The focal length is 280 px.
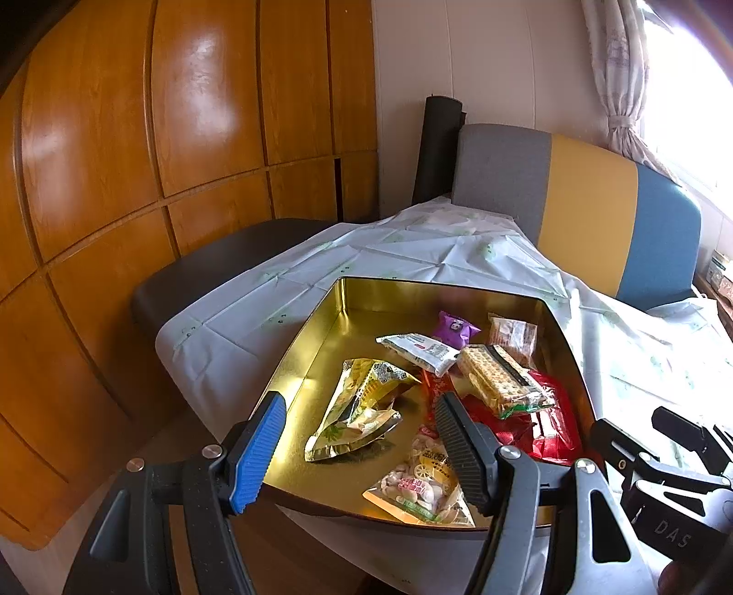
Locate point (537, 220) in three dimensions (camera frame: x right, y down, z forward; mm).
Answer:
(658, -367, 847)

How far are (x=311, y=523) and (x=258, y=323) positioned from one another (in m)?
0.279

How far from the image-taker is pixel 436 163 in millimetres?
1054

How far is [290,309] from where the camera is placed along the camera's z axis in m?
0.410

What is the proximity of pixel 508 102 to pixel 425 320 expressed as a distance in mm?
1251

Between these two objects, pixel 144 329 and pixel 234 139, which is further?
pixel 234 139

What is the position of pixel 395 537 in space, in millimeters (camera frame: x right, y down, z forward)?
(27, 164, 164)

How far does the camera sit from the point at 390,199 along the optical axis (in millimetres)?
1502

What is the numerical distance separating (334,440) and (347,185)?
127.0 cm

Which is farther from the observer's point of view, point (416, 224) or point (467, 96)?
point (467, 96)

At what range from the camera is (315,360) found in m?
0.317

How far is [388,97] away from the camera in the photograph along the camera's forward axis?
3.761 ft

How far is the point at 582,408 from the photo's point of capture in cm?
18.3

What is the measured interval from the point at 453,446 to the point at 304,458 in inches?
6.64

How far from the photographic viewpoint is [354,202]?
4.384ft

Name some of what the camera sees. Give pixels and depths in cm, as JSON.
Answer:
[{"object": "cracker pack", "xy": [499, 380], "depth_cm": 20.4}, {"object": "open gold tin", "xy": [316, 347], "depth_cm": 32.1}, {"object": "red packet", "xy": [544, 425], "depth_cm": 18.1}, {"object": "purple sweet", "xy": [453, 327], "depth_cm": 30.4}, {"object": "dark seat", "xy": [220, 265], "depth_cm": 58.2}, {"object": "gold foil packet", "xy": [361, 403], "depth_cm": 22.9}]

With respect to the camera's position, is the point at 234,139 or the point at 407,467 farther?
the point at 234,139

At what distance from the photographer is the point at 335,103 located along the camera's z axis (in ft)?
3.169
